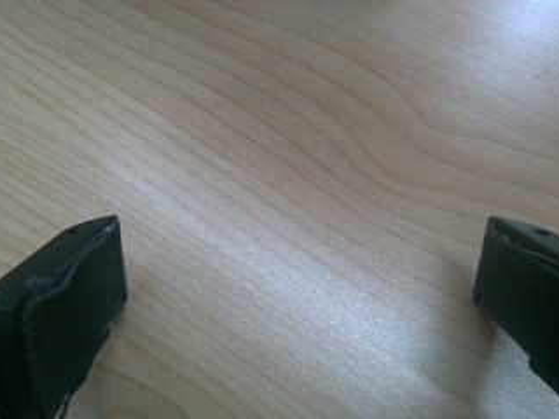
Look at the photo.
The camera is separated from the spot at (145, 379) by 88 mm.
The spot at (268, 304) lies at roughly 97 mm from the camera.
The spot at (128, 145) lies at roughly 118 mm from the camera.
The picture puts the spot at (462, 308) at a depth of 99 mm.
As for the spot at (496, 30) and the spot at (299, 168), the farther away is the spot at (496, 30).
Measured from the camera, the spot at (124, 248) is 103 mm away.
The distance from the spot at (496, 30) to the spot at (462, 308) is 113 mm.
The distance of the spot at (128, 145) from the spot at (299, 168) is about 54 mm.
